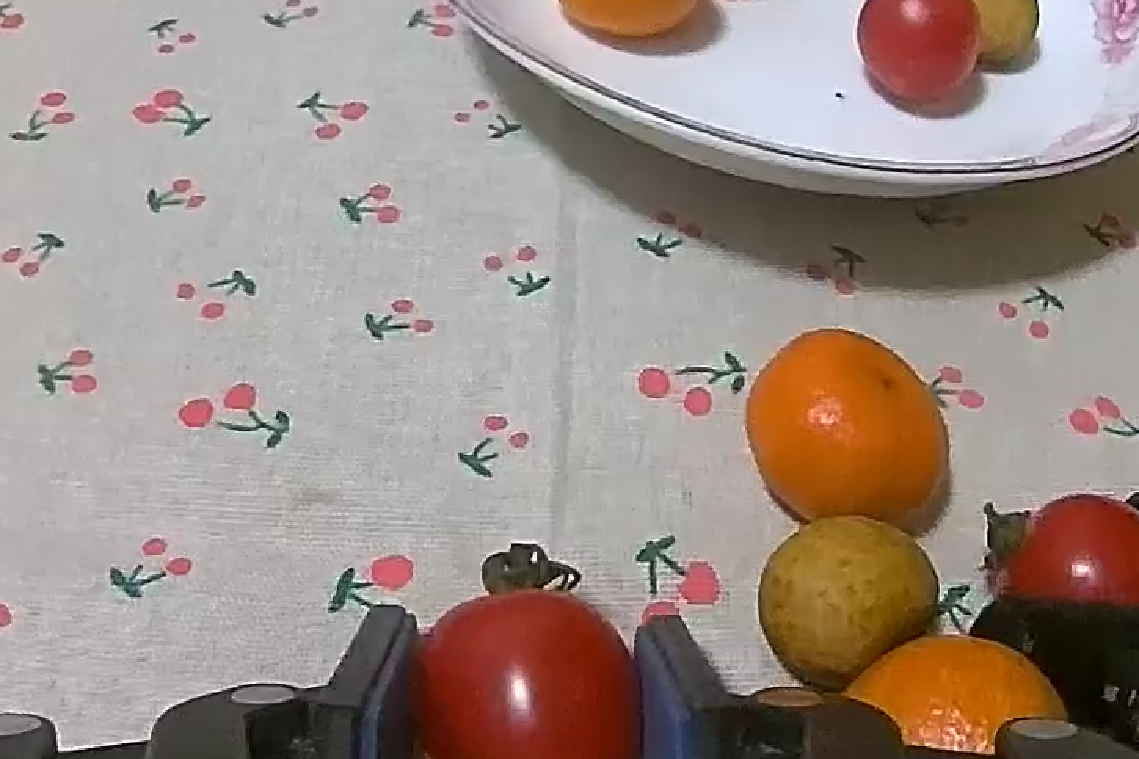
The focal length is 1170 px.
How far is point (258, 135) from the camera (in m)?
0.245
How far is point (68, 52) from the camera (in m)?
0.263
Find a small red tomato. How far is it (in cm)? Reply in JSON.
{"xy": [915, 27], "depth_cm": 23.5}
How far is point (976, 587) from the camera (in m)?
0.183
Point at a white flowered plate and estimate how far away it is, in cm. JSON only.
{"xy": [758, 90], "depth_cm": 25.0}
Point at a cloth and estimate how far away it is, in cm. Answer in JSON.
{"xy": [96, 289], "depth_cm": 21.4}
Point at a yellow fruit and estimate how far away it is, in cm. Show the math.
Pixel: (846, 593)
Opposite edges: (771, 645), (915, 541)
Apparent span = √((915 - 771)² + (645 - 541)²) = 178 px
Actual span ≈ 2.6 cm
Distance = focal length · actual span / apparent span = 1170 · 2.6 / 178 = 17.1 cm
